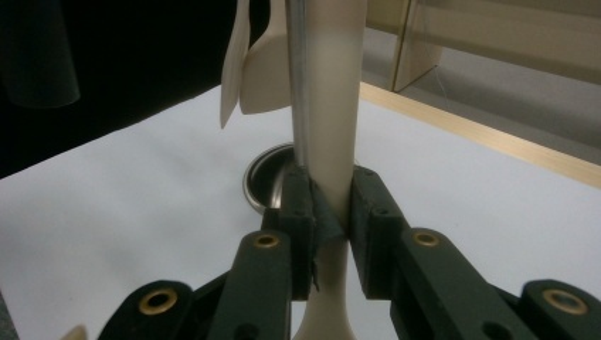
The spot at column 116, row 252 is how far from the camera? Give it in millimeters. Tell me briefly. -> It's 302 millimeters away.
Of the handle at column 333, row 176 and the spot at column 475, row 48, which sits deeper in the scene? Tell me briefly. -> The spot at column 475, row 48, by depth.
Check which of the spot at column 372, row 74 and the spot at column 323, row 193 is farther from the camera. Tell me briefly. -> That would be the spot at column 372, row 74.
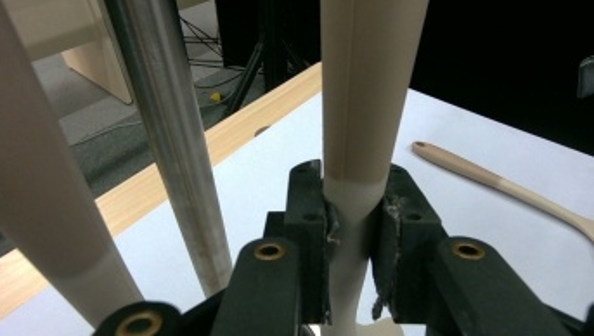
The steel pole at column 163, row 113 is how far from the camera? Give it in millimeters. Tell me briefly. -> It's 116 millimeters away.
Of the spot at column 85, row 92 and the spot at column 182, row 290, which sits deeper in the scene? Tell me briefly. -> The spot at column 85, row 92, by depth.
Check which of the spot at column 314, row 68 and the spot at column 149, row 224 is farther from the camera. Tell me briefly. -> That would be the spot at column 314, row 68.
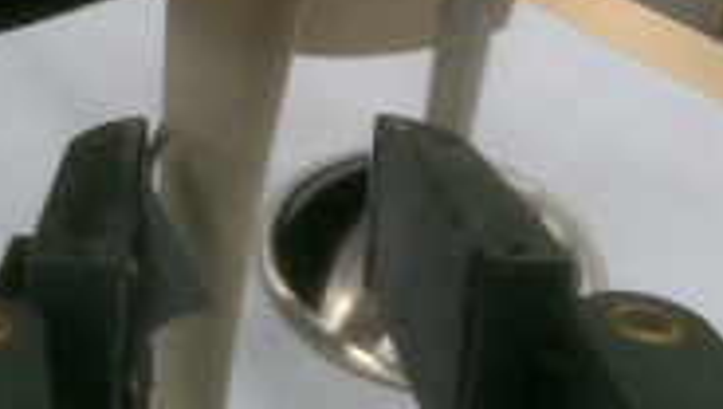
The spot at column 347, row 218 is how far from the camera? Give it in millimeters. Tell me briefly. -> It's 388 millimeters away.
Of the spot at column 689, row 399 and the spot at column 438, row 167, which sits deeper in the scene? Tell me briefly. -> The spot at column 438, row 167, by depth.
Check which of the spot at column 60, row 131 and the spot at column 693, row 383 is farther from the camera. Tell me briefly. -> That would be the spot at column 60, row 131.
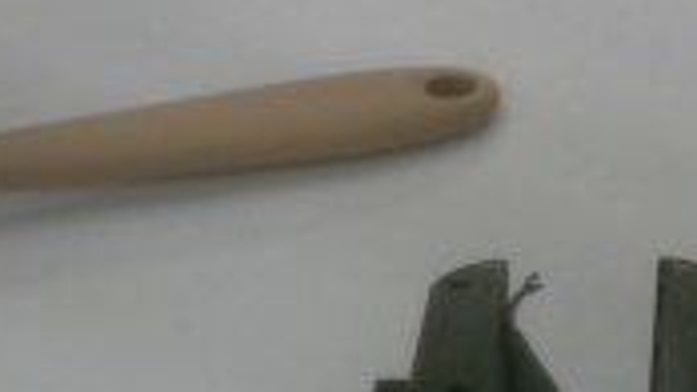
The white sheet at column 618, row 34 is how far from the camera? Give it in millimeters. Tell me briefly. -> It's 226 millimeters away.
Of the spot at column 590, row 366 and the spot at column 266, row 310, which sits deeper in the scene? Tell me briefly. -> The spot at column 266, row 310, by depth.
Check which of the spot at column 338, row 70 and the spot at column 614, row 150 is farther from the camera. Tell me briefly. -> That would be the spot at column 338, row 70.
